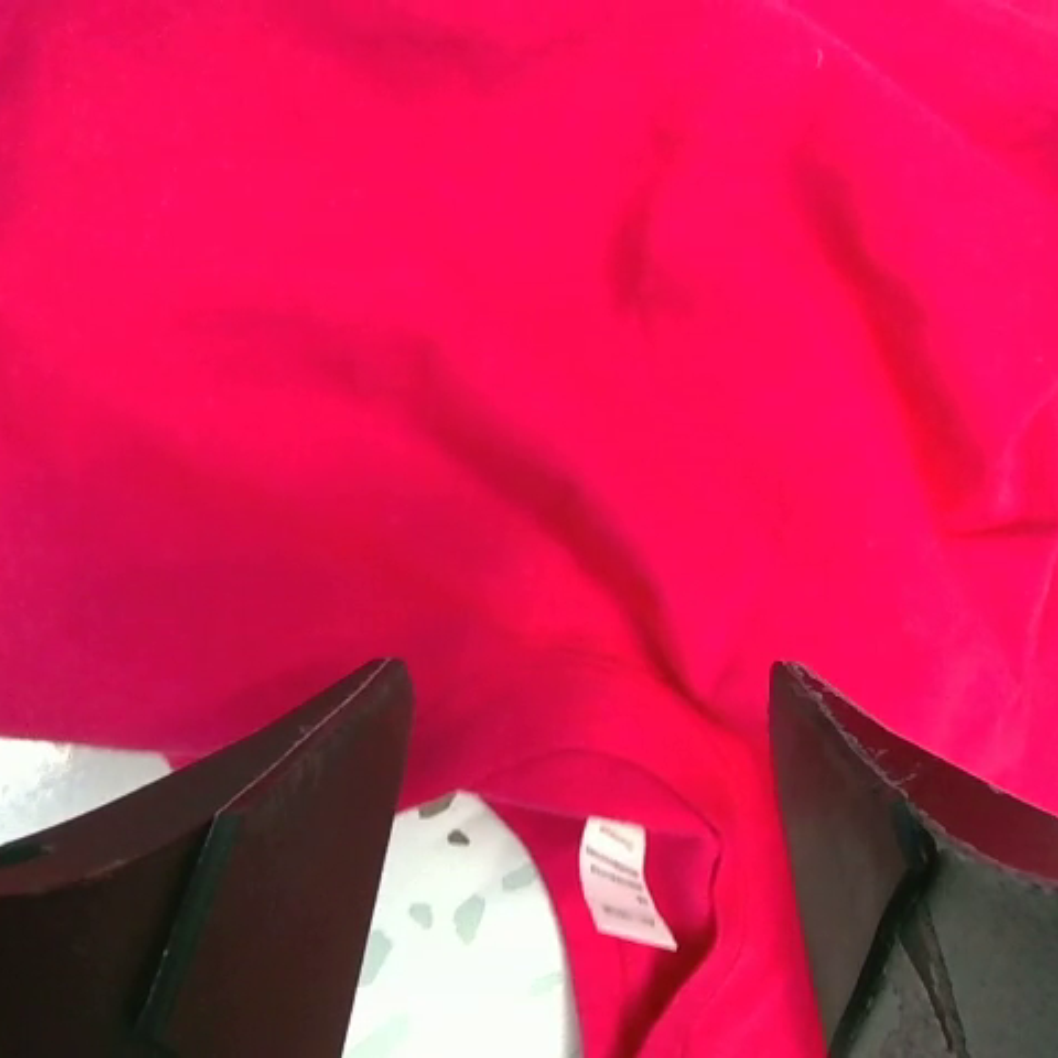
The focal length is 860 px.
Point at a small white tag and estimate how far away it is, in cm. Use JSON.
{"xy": [611, 847], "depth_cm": 21.5}
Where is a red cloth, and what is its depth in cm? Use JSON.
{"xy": [598, 358], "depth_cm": 21.1}
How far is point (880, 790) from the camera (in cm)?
8.8
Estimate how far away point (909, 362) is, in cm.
24.2
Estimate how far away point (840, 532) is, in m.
0.247
